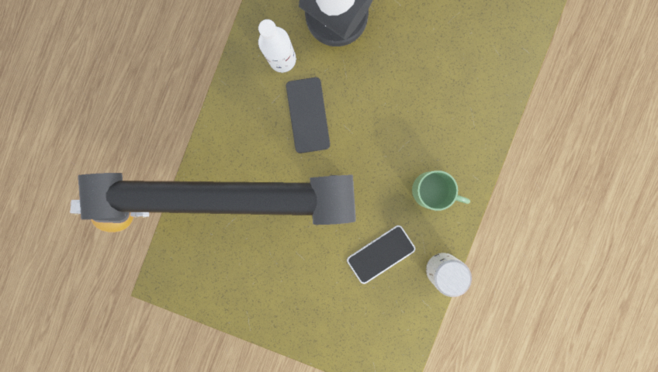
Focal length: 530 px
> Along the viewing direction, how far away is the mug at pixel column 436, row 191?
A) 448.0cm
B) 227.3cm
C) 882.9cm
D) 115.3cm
D
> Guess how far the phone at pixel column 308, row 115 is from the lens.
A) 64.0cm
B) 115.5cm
B
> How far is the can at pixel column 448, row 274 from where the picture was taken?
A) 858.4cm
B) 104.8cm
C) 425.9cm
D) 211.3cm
B
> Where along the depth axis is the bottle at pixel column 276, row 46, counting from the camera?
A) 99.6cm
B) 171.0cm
A
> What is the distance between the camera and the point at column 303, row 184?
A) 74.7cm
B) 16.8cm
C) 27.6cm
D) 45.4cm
A
